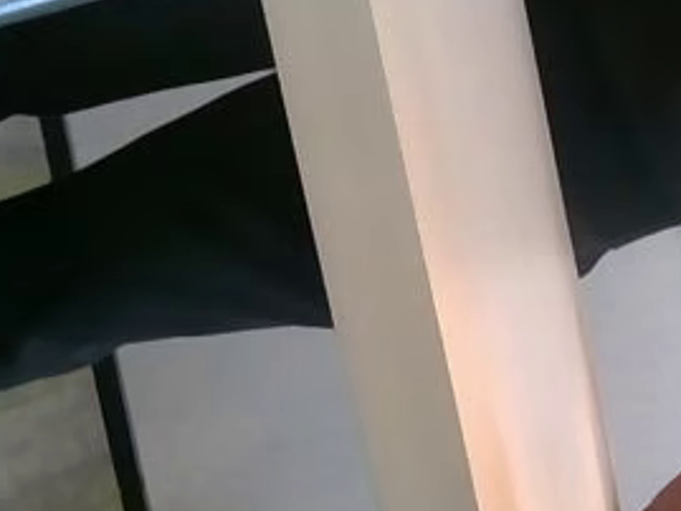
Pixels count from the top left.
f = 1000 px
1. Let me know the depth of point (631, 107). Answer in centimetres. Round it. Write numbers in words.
fifty-three centimetres
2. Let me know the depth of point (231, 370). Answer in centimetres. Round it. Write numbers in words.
one hundred forty-seven centimetres
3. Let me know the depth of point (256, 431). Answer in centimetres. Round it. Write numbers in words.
one hundred forty-seven centimetres
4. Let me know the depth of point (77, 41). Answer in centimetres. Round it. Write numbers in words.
sixty-eight centimetres
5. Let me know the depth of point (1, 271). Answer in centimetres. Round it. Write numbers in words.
seventy-two centimetres
